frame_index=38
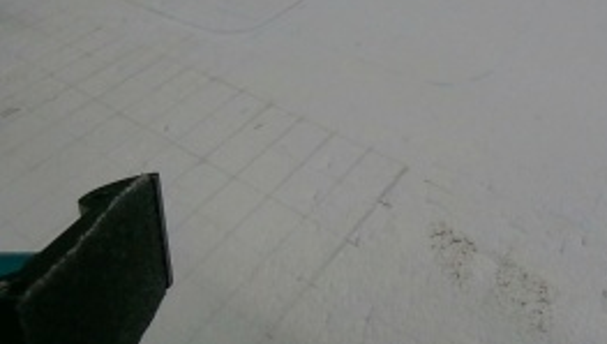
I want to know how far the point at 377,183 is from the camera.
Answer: 21.3 cm
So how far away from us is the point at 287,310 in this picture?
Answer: 17.4 cm
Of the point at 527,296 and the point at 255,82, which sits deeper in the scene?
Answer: The point at 255,82
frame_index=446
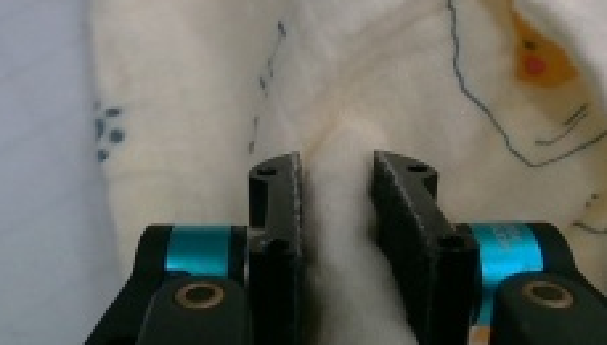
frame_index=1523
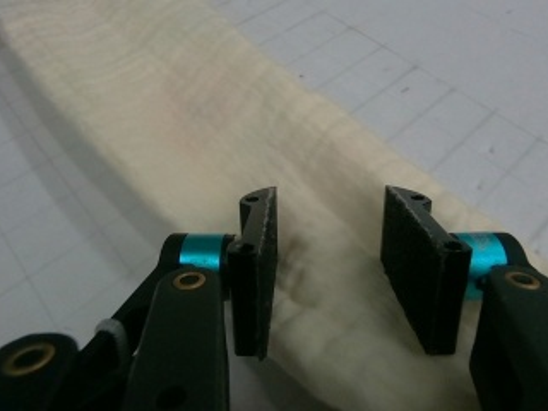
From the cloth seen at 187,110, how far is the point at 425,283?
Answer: 11.1 cm
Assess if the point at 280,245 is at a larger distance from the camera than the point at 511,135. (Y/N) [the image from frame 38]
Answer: N
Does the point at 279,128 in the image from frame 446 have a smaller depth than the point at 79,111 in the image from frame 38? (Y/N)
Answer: Y
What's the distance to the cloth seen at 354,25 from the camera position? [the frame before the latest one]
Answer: 12.6 cm
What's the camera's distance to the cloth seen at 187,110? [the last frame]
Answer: 14.7 cm
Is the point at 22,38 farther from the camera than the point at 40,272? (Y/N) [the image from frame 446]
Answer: Y
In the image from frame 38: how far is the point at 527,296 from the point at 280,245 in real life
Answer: 9.2 cm
